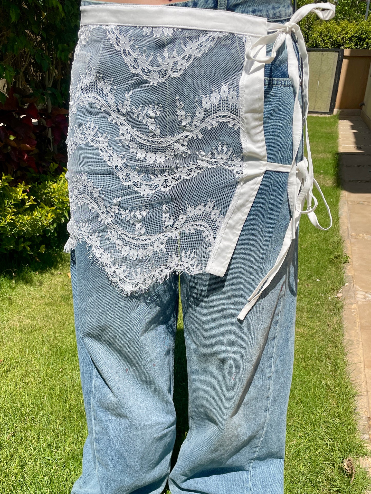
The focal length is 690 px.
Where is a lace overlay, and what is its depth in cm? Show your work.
Location: (153, 150)
Edges: (141, 290), (162, 27)
Size in pixels = √((162 − 141)² + (290 − 27)²) = 264 px
Real size ≈ 43.2 cm
Depth = focal length × real size / size in pixels = 690 × 43.2 / 264 = 112.9 cm
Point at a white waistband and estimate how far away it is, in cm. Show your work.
Location: (174, 18)
Edges: (82, 12), (266, 24)
Size in pixels = √((266 − 82)² + (24 − 12)²) = 184 px
Real size ≈ 28.2 cm
Depth = focal length × real size / size in pixels = 690 × 28.2 / 184 = 105.8 cm
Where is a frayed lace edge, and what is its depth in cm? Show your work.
Location: (101, 266)
Edges: (64, 246), (201, 271)
Size in pixels = √((201 − 64)² + (271 − 246)²) = 139 px
Real size ≈ 24.4 cm
Depth = focal length × real size / size in pixels = 690 × 24.4 / 139 = 121.1 cm
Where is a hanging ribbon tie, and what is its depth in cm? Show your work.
Location: (300, 121)
Edges: (243, 318), (302, 7)
Size in pixels = √((302 − 243)² + (318 − 7)²) = 317 px
Real size ≈ 53.5 cm
Depth = focal length × real size / size in pixels = 690 × 53.5 / 317 = 116.5 cm
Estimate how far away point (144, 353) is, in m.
1.265
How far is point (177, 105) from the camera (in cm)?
109.5
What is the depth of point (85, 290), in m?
1.252
